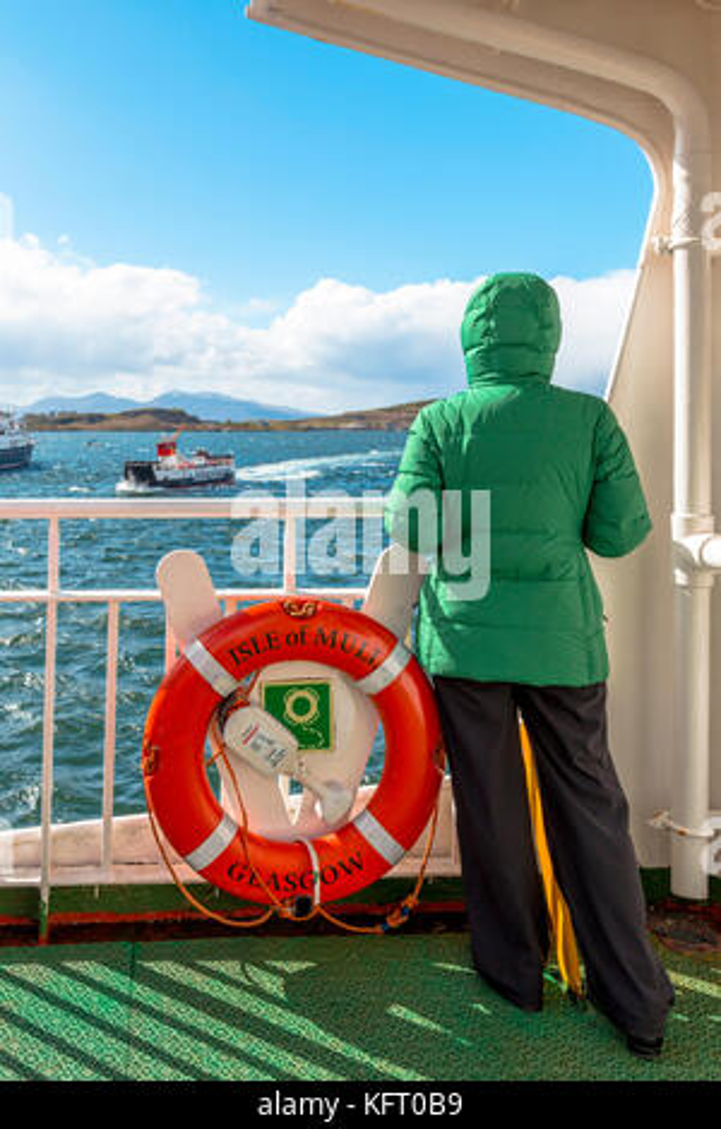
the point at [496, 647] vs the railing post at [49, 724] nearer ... The point at [496, 647].
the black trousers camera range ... 2.18 meters.
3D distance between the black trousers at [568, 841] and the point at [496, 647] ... 0.46 meters.
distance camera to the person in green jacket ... 2.13 meters.
